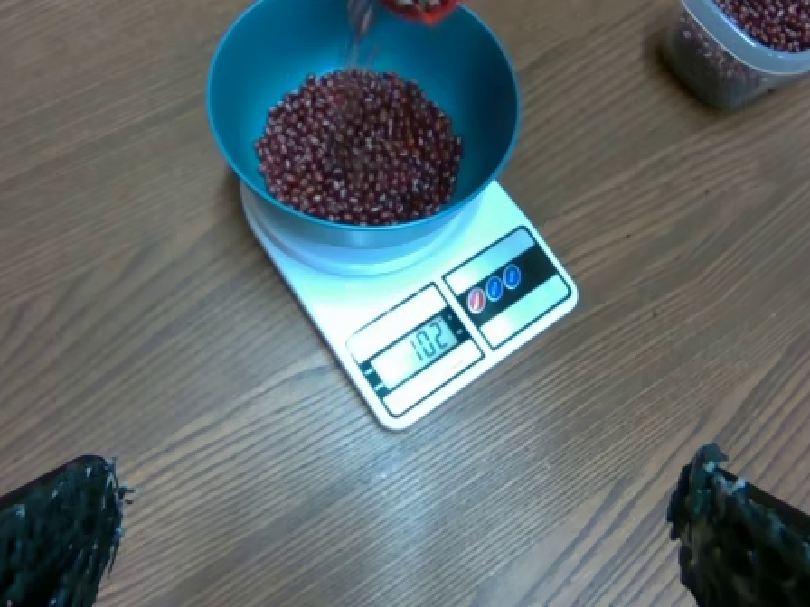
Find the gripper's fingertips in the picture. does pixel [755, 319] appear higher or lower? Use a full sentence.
In the picture, pixel [755, 319] appears higher than the gripper's fingertips.
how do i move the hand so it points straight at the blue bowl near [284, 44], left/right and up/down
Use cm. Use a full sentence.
Lining the jaws up with the blue bowl requires a translation of 7.2 cm left and 4.7 cm up.
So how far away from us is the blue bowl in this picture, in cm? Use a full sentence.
In camera coordinates, the blue bowl has a depth of 35.2 cm.
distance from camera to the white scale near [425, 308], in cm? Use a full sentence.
The range from the camera to the white scale is 35.6 cm.
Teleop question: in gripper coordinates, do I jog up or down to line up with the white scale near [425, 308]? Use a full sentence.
In the gripper's own frame, pointing straight at the white scale near [425, 308] requires the gripper to move down.
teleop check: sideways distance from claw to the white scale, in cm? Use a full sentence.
Centering the tool tip on the white scale calls for a sideways translation of 1.3 cm right.
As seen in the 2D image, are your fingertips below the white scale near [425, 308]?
Yes.
